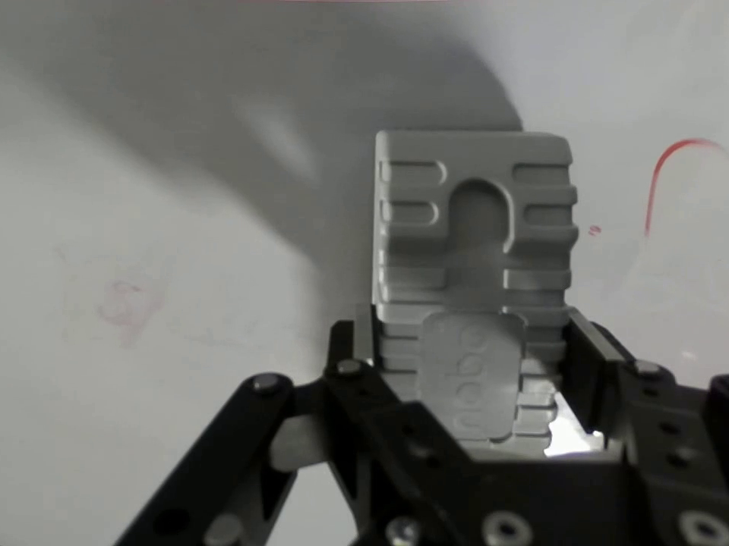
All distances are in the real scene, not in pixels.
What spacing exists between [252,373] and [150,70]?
107 millimetres

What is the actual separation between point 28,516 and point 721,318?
0.286m

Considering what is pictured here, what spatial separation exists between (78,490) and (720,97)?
0.275 meters

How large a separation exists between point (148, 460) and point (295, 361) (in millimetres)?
74

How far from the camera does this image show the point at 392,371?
0.489 feet

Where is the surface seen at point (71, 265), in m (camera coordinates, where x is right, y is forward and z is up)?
(-0.099, 0.176, 0.002)

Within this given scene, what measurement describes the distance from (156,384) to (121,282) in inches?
1.62

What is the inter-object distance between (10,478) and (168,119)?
158 millimetres

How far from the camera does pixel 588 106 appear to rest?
0.167 m

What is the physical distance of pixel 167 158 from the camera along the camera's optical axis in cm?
16.5

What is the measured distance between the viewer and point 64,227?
0.171 m

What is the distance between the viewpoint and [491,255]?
0.144m

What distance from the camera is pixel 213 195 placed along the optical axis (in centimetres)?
16.9

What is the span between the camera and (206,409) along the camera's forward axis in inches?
7.73

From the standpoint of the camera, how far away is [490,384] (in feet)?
0.490

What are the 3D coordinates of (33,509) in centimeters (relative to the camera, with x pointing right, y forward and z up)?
(-13.5, 21.2, -9.6)

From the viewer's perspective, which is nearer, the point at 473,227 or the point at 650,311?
the point at 473,227

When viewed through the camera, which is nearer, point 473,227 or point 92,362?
point 473,227

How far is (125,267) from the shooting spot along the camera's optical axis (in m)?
0.177

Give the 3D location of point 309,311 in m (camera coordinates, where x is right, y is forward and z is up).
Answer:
(-0.020, 0.185, -0.014)
